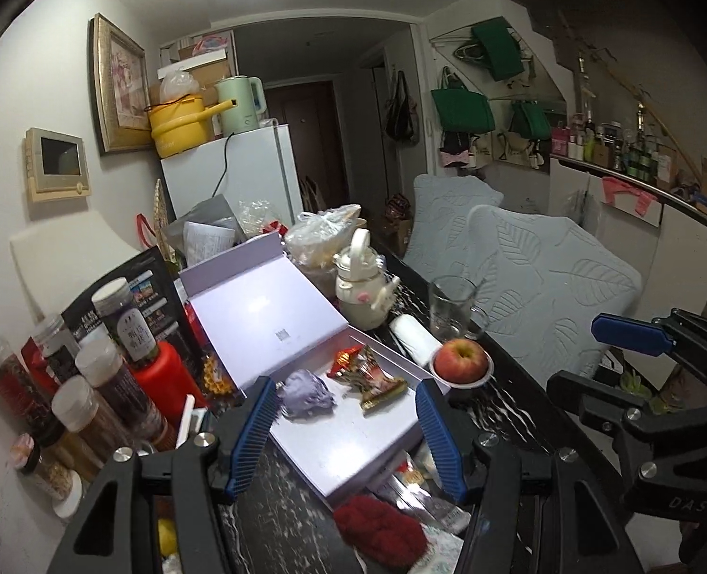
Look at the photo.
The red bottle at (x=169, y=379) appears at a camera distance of 329 millimeters.
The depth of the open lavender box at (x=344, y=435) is 373 millimeters.
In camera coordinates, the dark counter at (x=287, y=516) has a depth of 270 millimeters.
